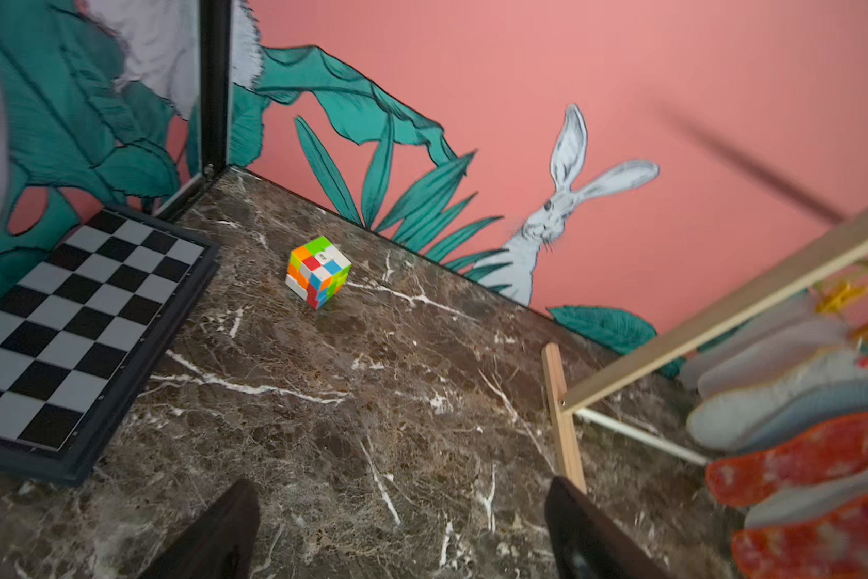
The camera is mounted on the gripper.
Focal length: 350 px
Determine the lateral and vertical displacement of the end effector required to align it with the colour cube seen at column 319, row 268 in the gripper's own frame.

left by 9.7cm / down by 7.4cm

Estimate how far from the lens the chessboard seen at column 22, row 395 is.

26.4cm

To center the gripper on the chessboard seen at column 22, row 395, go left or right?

left

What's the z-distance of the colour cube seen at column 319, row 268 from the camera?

42.9cm

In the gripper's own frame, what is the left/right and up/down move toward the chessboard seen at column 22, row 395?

left by 28.5cm / down by 9.3cm

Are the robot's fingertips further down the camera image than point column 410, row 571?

no

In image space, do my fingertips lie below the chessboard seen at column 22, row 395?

yes

